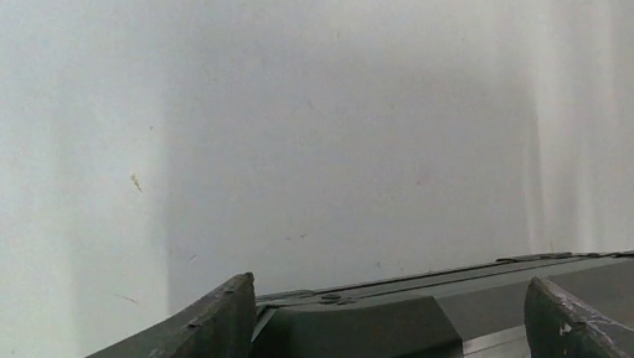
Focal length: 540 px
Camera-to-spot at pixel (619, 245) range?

35.7 cm.

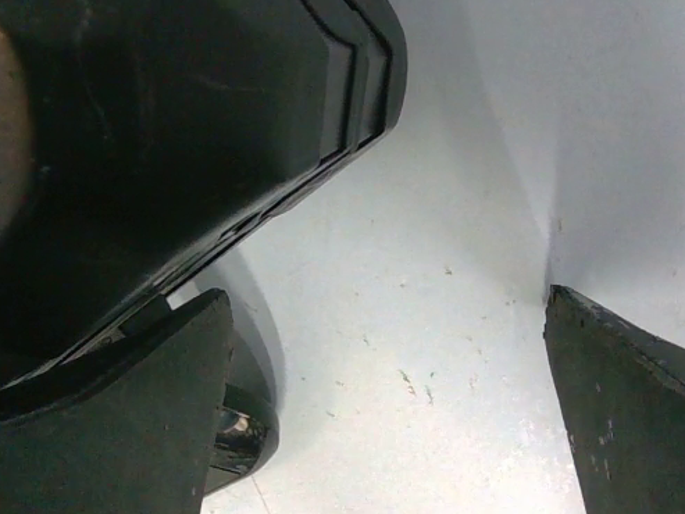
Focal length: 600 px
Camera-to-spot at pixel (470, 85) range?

13.7 cm.

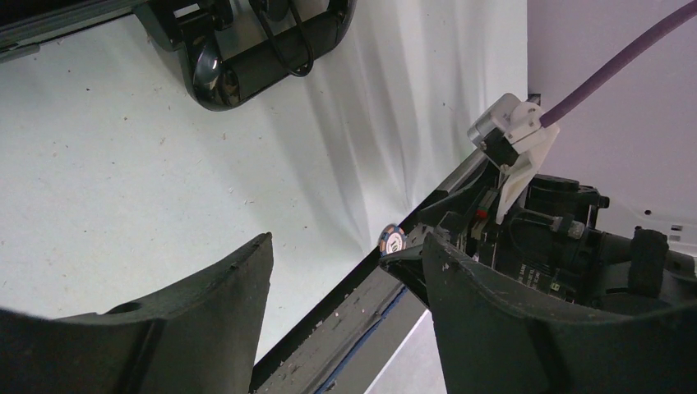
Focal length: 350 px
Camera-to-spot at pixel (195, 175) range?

20.4 cm.

